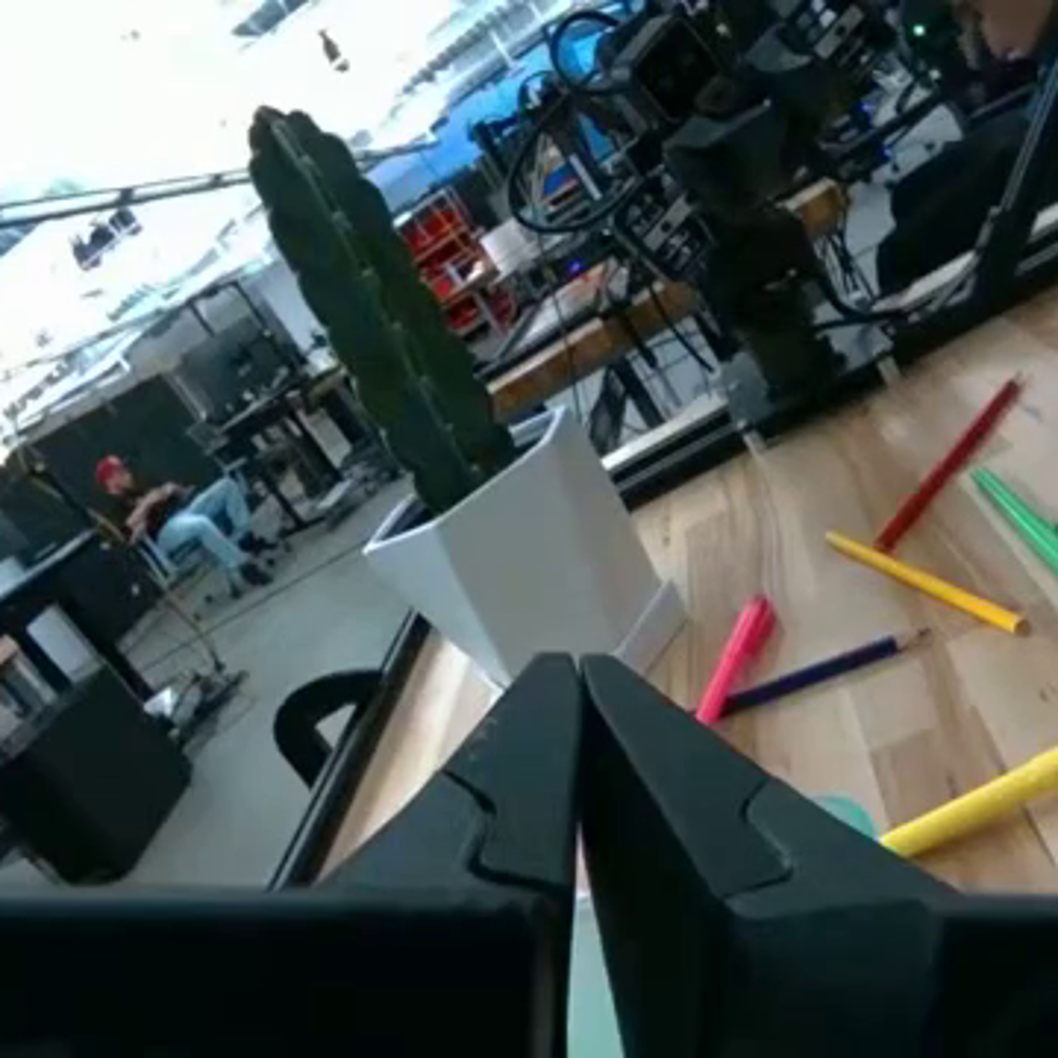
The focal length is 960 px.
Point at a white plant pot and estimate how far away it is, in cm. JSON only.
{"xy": [527, 574], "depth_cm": 52.2}
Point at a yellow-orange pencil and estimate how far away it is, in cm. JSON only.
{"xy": [924, 583], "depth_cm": 44.2}
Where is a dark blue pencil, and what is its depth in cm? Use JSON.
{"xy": [891, 645], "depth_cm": 41.9}
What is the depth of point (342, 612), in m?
4.729
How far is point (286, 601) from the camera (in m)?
5.473
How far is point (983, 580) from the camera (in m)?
0.425
